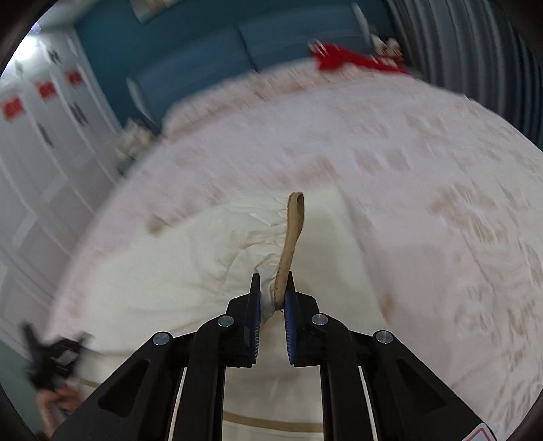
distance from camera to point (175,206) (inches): 18.2
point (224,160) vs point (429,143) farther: point (224,160)
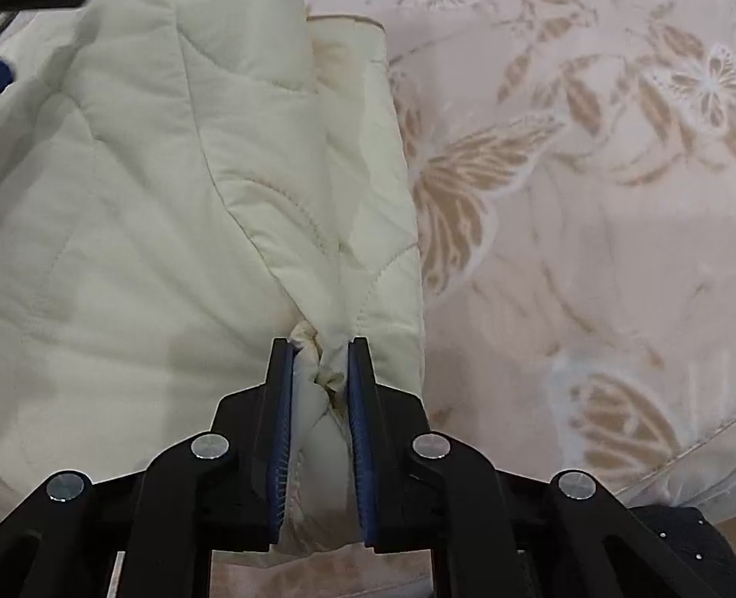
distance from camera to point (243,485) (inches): 2.8
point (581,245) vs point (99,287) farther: point (581,245)
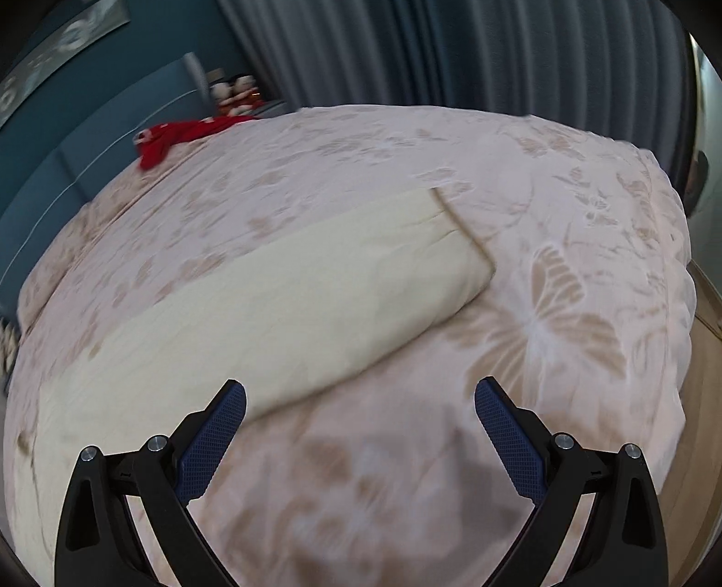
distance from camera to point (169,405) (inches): 7.7
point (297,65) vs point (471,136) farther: point (297,65)
